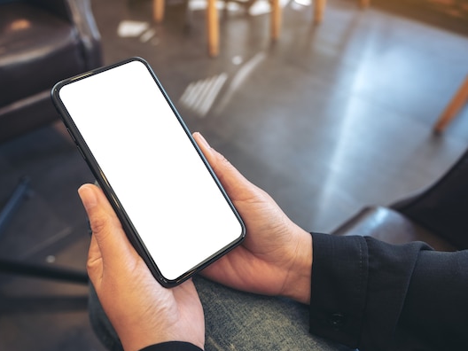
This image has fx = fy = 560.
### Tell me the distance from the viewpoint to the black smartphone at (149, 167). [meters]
0.375 m or so.

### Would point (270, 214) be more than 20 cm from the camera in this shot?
yes

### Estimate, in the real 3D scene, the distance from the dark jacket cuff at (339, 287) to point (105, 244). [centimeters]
About 14.8 cm.

